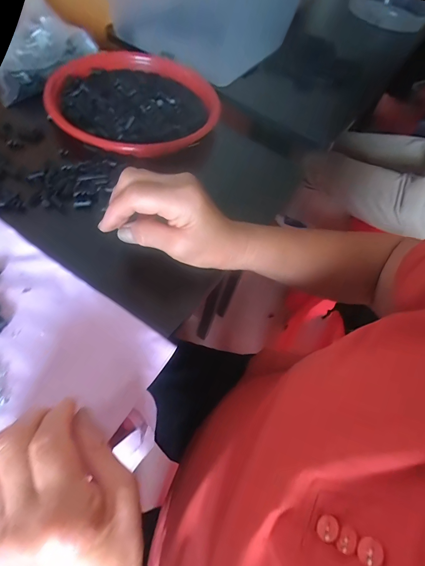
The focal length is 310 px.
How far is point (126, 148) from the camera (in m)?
0.430
